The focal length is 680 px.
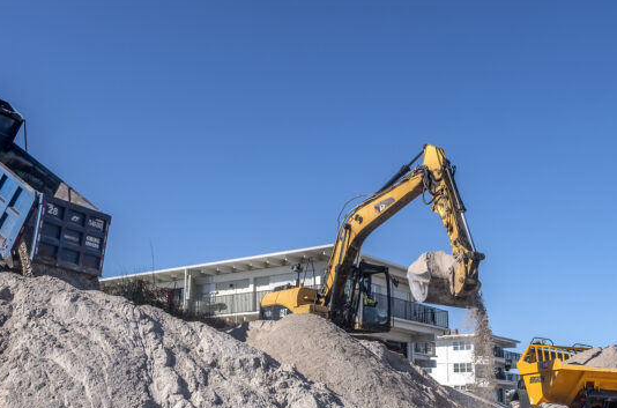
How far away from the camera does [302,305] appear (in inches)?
697

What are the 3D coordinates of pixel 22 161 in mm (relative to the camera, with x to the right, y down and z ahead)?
(-7034, -1049, 16410)

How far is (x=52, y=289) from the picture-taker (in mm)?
11403

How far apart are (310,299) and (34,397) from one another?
32.8 feet

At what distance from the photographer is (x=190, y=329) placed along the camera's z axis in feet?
38.2

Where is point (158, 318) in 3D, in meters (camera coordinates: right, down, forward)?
(-2.64, 2.02, 11.76)

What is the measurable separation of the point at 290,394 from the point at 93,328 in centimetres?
331

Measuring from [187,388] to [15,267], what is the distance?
5757mm

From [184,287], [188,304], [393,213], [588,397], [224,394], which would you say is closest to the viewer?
[224,394]

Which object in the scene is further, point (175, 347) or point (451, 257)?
point (451, 257)

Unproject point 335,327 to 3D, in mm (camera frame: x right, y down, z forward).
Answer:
(614, 2813, 15278)

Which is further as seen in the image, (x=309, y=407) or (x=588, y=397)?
(x=588, y=397)

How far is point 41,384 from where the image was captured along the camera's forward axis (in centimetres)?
894

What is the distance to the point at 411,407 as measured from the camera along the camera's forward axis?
41.5ft

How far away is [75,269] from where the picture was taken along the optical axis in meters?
14.0

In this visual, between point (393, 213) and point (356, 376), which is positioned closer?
point (356, 376)

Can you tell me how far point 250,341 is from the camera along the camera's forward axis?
14.9m

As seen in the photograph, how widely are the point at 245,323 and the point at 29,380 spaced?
772 cm

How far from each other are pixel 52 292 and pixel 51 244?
263cm

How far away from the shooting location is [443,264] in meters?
14.4

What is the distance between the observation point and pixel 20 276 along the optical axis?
11.9 metres

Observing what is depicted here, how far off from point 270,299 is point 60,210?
6979mm

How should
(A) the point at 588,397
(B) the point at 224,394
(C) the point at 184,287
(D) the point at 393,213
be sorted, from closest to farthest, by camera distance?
(B) the point at 224,394
(A) the point at 588,397
(D) the point at 393,213
(C) the point at 184,287
